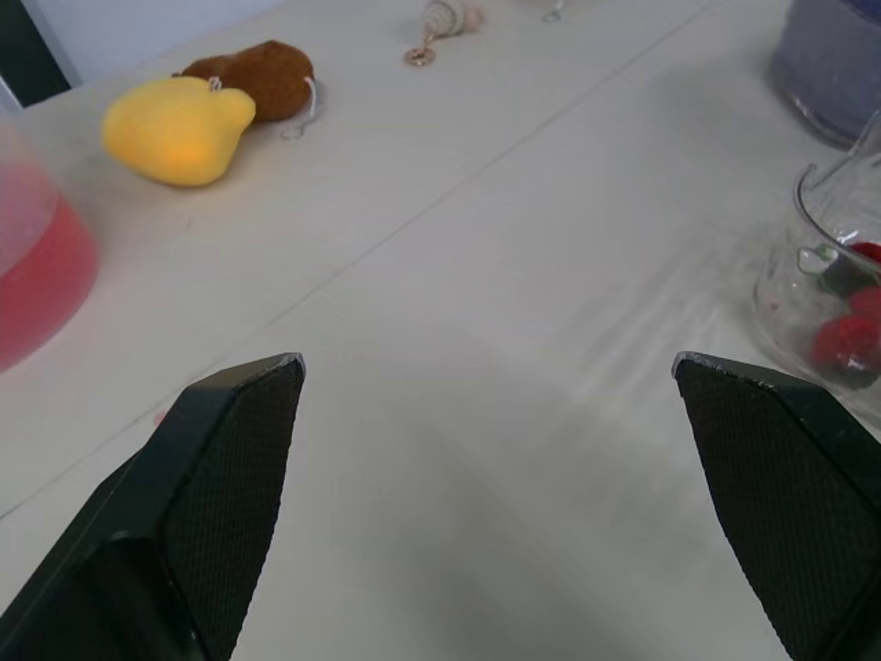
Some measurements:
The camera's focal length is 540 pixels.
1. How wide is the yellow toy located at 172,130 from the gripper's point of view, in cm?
9.2 cm.
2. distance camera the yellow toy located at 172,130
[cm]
35.3 cm.
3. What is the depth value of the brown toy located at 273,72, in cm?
41.2 cm.
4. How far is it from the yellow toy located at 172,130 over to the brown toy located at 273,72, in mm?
101 mm.
